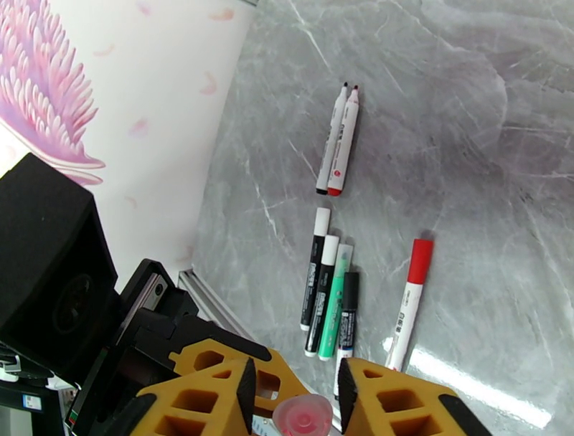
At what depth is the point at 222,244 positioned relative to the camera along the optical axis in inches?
21.46

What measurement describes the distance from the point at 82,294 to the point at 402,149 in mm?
284

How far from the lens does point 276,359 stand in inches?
4.34

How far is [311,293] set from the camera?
1.102ft

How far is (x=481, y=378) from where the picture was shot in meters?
0.187

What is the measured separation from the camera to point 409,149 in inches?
10.75

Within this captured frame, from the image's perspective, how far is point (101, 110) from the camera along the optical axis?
20.07 inches

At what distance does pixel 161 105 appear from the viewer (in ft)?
1.923

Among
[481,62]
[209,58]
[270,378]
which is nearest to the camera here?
[270,378]

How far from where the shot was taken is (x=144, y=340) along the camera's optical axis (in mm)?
100

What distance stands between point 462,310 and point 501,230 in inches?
2.89

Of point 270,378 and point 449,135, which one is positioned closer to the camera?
point 270,378

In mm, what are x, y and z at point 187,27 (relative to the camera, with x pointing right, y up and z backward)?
(-249, 444, -559)

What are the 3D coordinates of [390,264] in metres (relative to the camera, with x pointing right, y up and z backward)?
(0.091, -0.042, -0.279)

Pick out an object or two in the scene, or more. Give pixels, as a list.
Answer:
- small pink plastic pen cap (302, 416)

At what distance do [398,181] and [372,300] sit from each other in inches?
4.75

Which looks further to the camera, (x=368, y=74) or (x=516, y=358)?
(x=368, y=74)

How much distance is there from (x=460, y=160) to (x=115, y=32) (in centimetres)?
68.5
